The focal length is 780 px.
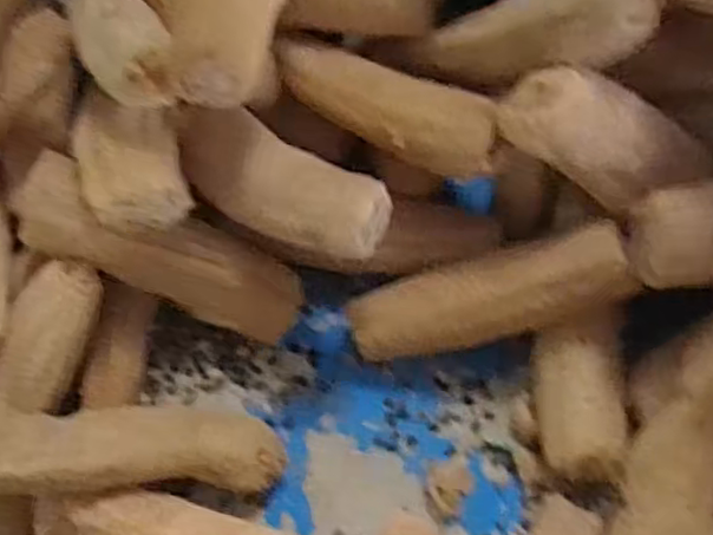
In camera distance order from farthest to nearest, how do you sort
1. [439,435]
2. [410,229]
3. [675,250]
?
[410,229], [439,435], [675,250]

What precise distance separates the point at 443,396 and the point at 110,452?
0.277m

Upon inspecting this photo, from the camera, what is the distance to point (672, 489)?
532mm

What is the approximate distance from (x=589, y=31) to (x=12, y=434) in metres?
0.475

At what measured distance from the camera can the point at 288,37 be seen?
650mm

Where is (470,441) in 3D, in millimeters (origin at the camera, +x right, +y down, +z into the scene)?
(93, 143, 652)

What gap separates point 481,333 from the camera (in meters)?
0.624

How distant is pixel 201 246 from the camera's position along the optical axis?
606 mm

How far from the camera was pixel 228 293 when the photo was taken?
629 mm

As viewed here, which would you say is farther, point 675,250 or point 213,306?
point 213,306

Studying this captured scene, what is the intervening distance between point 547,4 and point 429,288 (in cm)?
22.4

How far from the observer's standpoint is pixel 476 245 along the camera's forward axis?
706 mm

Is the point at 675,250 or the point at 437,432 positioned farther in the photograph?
the point at 437,432

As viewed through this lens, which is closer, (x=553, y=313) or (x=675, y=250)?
(x=675, y=250)

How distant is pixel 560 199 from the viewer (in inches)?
27.43

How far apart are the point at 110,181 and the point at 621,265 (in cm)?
37.0

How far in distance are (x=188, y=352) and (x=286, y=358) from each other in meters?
0.087

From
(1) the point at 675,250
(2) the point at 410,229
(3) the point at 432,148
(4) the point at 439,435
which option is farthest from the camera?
(2) the point at 410,229

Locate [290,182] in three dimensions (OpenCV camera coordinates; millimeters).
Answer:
(-48, -62, 570)

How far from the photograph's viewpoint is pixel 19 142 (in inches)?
25.81

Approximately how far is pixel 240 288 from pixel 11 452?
0.695ft

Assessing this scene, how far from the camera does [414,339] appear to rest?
2.092ft

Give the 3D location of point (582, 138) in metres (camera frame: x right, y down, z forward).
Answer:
(0.149, -0.085, 0.537)
